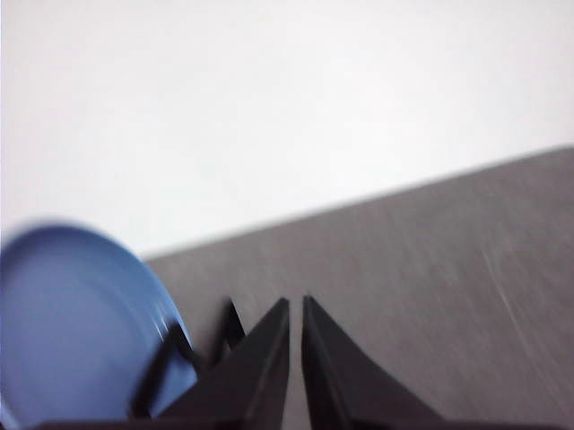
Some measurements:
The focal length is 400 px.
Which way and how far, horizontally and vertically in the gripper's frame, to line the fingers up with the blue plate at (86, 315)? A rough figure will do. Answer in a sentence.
Aligning the claw with the blue plate at (86, 315) in the end effector's frame takes 0.16 metres left and 0.11 metres down.
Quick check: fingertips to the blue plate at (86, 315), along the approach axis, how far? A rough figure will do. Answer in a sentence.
The blue plate at (86, 315) lies ahead of the gripper tips, along the gripper axis, by 0.16 metres.
